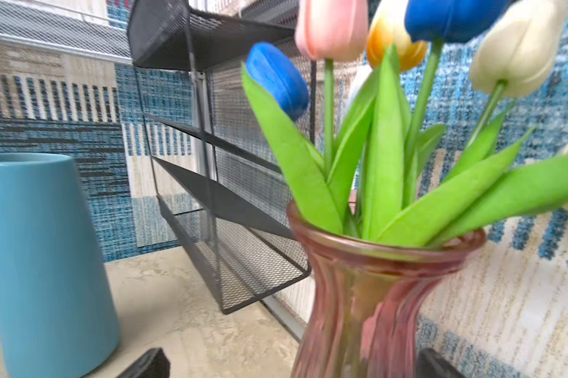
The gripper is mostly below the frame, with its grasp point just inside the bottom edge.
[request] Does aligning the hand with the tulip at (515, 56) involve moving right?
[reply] yep
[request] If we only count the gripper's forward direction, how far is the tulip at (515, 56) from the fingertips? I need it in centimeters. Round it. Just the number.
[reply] 7
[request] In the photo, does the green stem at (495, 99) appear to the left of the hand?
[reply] nope
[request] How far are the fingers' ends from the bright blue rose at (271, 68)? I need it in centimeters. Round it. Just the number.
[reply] 14
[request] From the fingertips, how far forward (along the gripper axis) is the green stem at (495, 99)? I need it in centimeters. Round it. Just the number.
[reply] 8
